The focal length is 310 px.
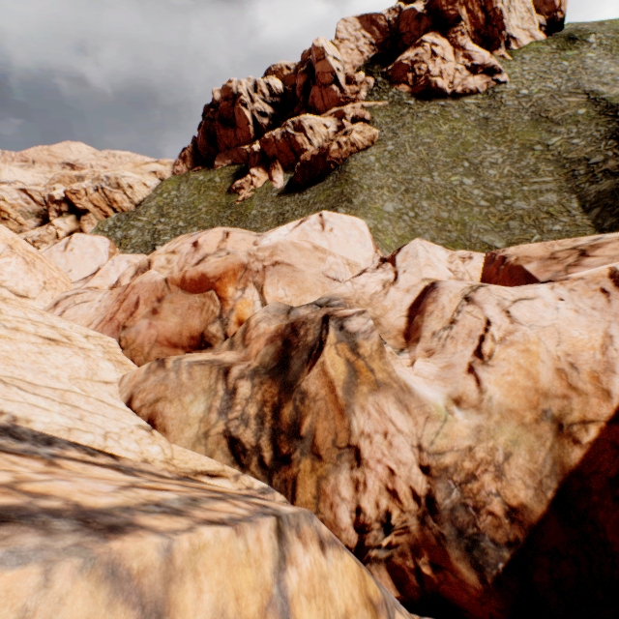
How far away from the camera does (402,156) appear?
116 feet

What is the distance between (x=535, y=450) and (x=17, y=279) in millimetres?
18944

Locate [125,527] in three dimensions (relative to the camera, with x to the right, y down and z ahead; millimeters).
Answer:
(-901, 1067, 1514)

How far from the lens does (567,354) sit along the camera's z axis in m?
6.61

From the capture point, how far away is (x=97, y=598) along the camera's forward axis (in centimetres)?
113

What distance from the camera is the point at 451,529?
17.9 ft

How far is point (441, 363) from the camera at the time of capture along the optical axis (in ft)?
24.1

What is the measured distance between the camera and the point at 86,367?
7719 millimetres

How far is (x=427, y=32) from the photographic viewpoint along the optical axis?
45000mm

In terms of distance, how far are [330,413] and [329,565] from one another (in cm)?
349

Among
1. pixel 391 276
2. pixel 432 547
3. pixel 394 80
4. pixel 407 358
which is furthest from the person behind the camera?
pixel 394 80

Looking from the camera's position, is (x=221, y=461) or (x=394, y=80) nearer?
(x=221, y=461)

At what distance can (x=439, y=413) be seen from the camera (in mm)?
6145

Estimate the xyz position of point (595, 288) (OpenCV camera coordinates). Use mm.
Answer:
(7247, -527, 7848)

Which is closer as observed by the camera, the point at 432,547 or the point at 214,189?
the point at 432,547

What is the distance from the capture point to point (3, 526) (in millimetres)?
1232

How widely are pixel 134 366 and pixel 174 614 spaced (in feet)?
30.4

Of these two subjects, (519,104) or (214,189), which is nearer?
(519,104)

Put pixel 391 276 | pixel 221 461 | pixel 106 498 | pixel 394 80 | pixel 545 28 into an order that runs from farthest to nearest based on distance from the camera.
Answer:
pixel 545 28
pixel 394 80
pixel 391 276
pixel 221 461
pixel 106 498

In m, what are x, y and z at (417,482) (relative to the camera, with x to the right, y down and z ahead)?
(2.00, 3.19, 5.73)

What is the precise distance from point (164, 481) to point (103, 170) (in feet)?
219

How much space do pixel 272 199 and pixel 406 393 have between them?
37783 millimetres

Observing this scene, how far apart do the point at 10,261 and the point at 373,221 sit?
25.6 meters
